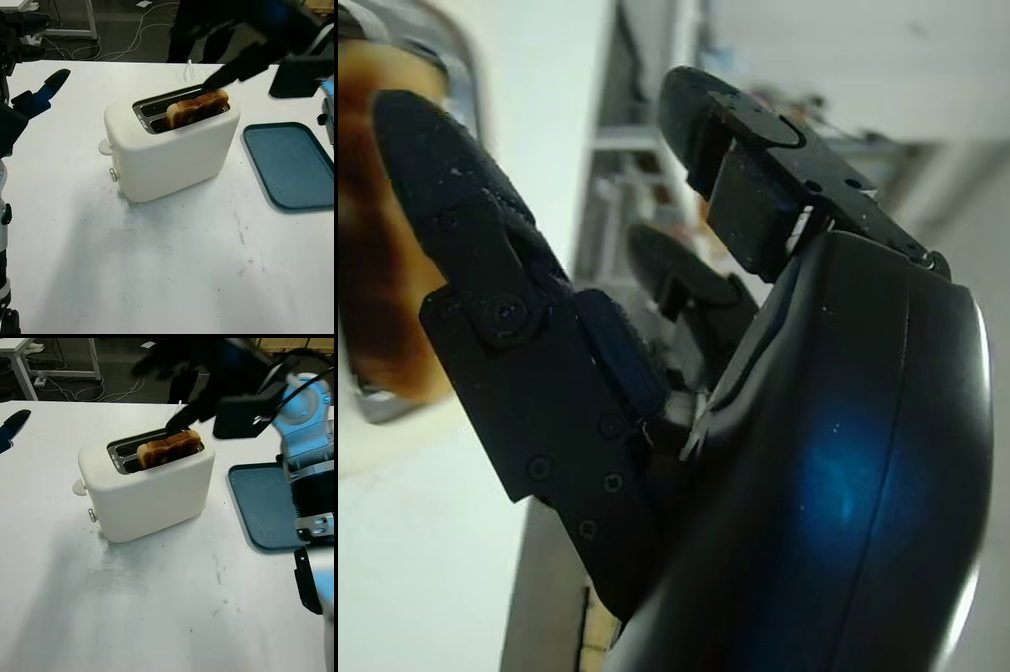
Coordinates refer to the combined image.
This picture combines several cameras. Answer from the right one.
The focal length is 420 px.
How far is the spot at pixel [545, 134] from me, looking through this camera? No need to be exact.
Depth: 21 in.

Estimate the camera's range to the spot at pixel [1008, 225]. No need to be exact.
Close to 112 in.

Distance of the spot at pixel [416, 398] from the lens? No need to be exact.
Somewhere near 6 in.

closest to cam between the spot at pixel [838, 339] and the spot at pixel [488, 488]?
The spot at pixel [838, 339], I think.

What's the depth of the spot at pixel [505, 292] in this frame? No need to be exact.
Somewhere near 3 in.

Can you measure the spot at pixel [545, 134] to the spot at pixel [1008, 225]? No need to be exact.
Around 136 in, point to point.

